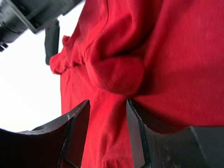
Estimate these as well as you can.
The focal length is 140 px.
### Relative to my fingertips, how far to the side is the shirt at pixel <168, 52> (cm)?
5.1 cm to the right

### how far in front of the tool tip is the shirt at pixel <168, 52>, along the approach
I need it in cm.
Roughly 1.2 cm

